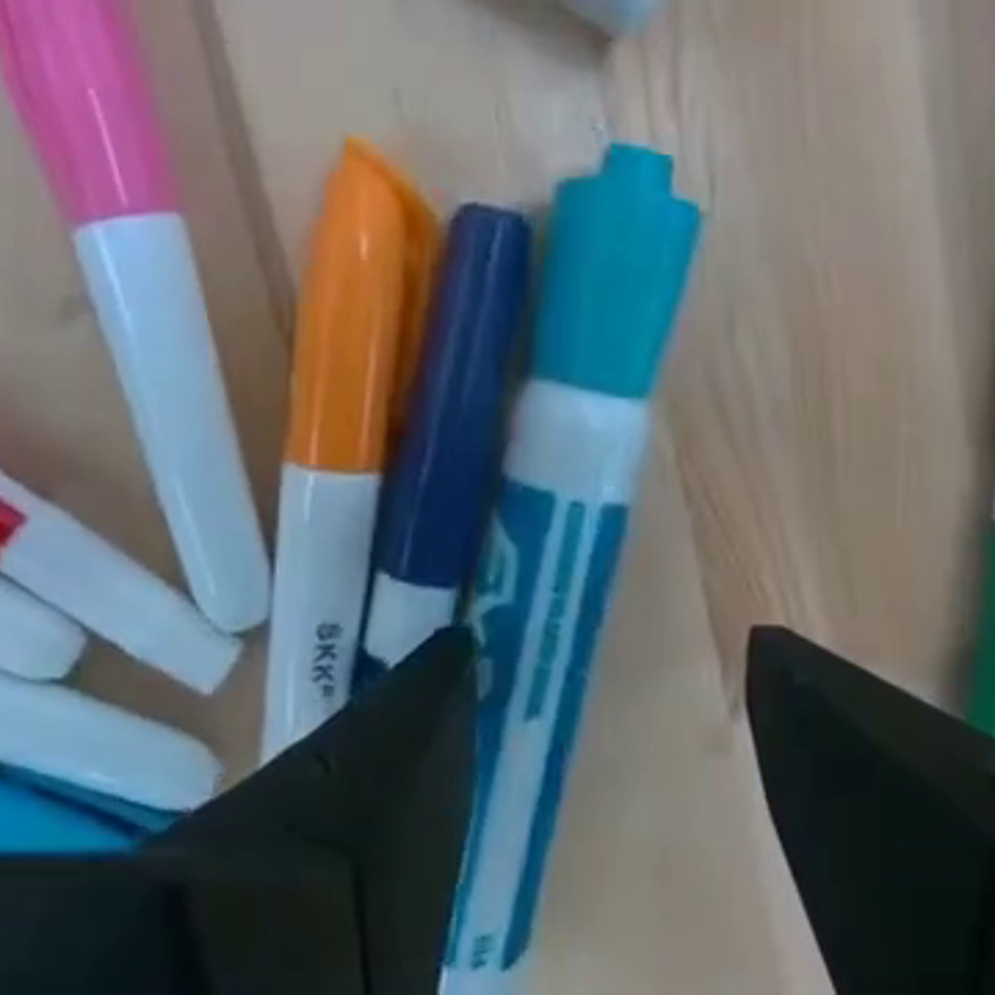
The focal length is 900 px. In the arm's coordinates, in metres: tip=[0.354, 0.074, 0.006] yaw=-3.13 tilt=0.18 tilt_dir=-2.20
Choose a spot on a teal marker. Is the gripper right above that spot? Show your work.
Teal marker: at (565, 554)
Spot straight below the gripper: (605, 644)
Error right in the image: about -0.005 m
Error up in the image: about 0.012 m
Image right, in the arm's axes = (cos(yaw), sin(yaw)) = (cos(-3.13), sin(-3.13)) = (-1.000, -0.012)
Image up, in the arm's axes = (-sin(yaw), cos(yaw)) = (0.012, -1.000)
Move = error right * image right + error up * image up = -0.005 * (-1.000, -0.012) + 0.012 * (0.012, -1.000) = (0.005, -0.012) m
Goal = tip + move = (0.354, 0.074) + (0.005, -0.012) = (0.359, 0.062) m
Length of the move = sqrt(0.005^2 + (-0.012)^2) = 0.013 m
Lined up (within 0.02 m)? 0.013 < 0.02, so yes
